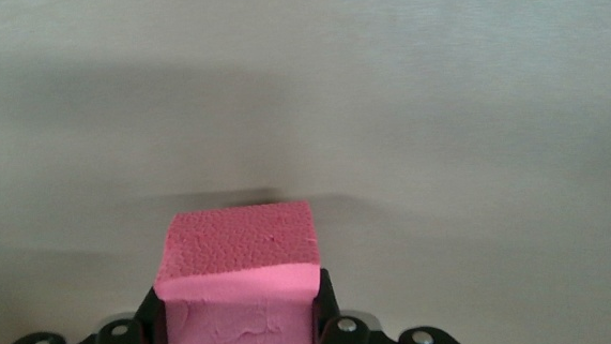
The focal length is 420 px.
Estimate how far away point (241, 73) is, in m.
0.202
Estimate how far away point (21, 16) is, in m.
0.201
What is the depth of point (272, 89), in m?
0.203
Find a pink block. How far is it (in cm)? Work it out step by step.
Pixel: (237, 283)
Endpoints: (159, 297), (314, 297)
Apparent span = 314 - 159 = 155 px
Physical span ≈ 5.0 cm
Distance = focal length · physical span / apparent span = 420 · 5.0 / 155 = 13.5 cm
